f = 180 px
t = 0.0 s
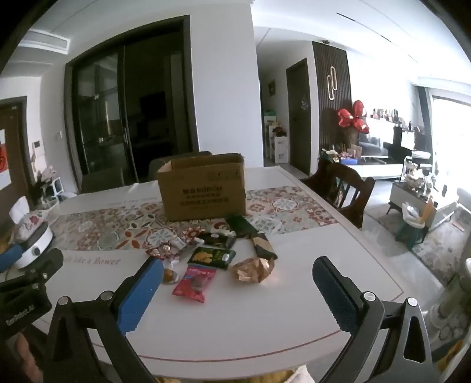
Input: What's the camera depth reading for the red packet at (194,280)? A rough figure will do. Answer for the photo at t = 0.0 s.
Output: 0.29 m
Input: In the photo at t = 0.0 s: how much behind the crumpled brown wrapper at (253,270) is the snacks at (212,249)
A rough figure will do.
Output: 0.08 m
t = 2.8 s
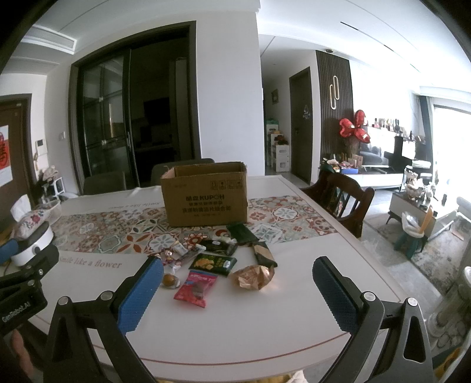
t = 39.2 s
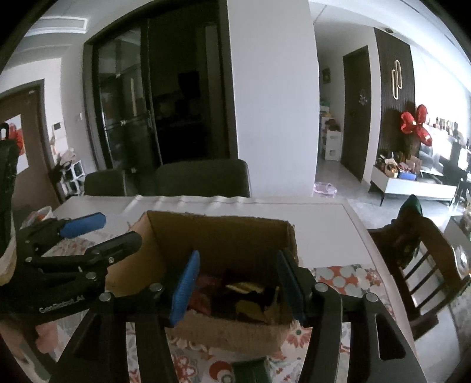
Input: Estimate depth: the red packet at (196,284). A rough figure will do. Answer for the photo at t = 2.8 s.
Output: 0.29 m
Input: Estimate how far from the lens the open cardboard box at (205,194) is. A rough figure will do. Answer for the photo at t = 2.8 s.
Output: 0.47 m
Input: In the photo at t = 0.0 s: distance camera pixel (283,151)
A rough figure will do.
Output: 3.67 m
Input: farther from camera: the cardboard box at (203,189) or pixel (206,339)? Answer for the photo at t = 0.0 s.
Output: The cardboard box at (203,189)
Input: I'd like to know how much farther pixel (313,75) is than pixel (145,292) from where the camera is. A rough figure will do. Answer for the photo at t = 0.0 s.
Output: 2.00 m
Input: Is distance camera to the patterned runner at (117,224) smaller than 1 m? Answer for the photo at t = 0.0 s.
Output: Yep
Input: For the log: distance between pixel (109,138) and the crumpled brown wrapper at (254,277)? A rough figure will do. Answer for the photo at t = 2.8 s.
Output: 2.03 m
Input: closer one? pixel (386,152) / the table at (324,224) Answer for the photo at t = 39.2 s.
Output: The table at (324,224)
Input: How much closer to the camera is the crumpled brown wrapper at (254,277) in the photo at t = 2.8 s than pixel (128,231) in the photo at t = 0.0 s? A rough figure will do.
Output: 0.18 m
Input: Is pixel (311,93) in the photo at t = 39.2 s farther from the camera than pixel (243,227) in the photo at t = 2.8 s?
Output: Yep
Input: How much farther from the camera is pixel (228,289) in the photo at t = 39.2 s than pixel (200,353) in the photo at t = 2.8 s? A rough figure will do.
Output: 0.10 m
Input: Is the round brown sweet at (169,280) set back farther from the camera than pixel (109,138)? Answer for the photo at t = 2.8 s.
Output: Nope
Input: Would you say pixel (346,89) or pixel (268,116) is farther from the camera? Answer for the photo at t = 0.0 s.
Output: Pixel (268,116)
